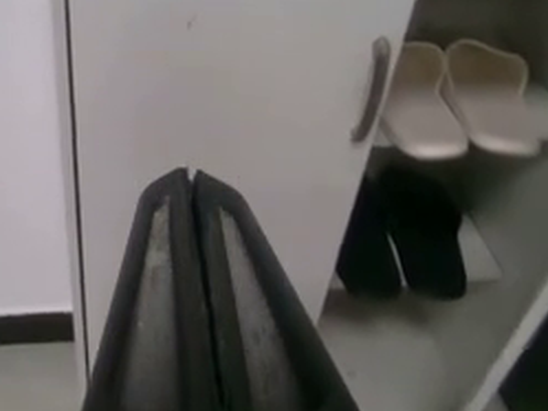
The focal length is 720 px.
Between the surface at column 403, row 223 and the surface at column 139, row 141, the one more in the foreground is the surface at column 139, row 141.
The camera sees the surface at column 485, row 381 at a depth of 107.4 centimetres.
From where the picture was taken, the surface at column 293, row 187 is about 72.7 centimetres away.
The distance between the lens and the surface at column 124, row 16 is 54.6 centimetres.
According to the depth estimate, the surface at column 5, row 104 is 93.8 centimetres from the camera.
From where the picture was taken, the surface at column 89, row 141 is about 61.8 centimetres away.
